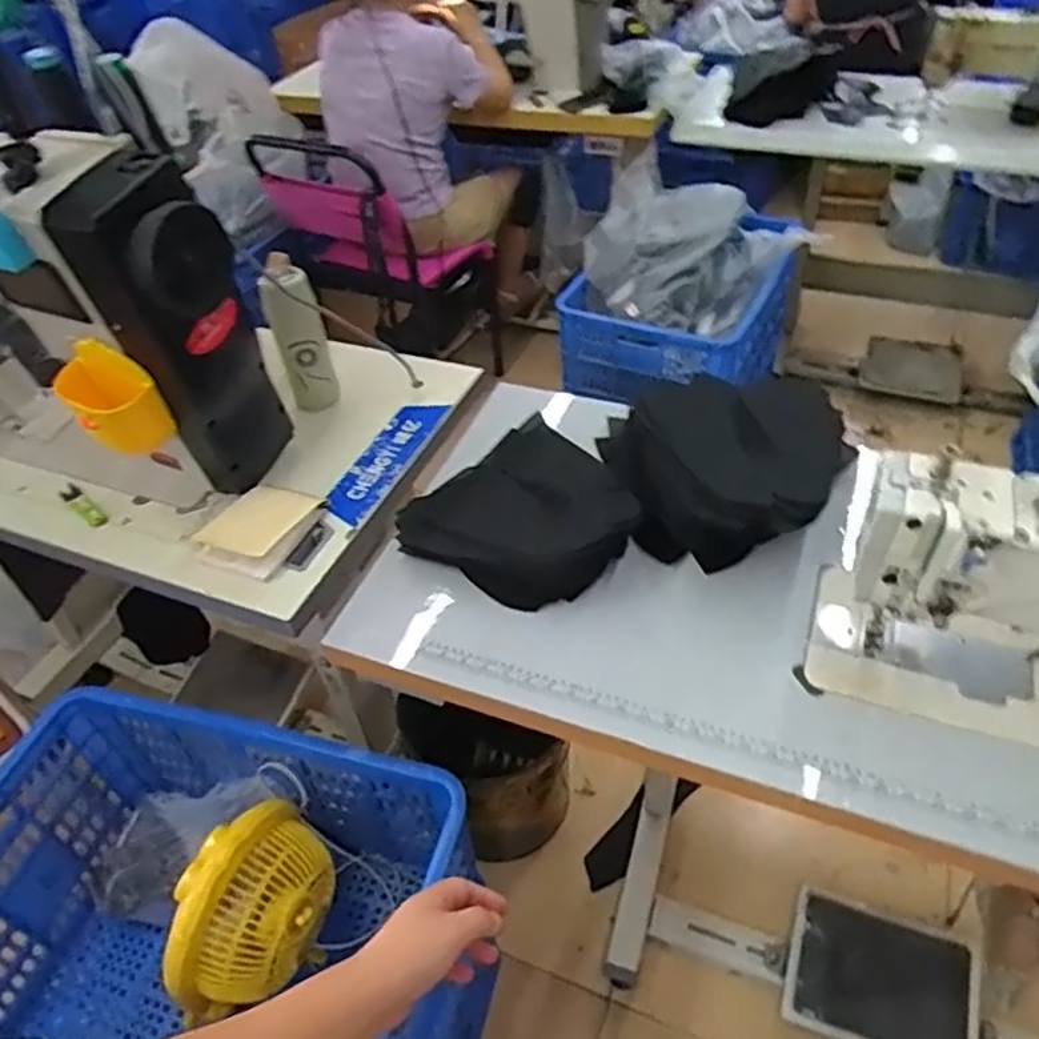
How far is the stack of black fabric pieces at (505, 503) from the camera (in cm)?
97.1
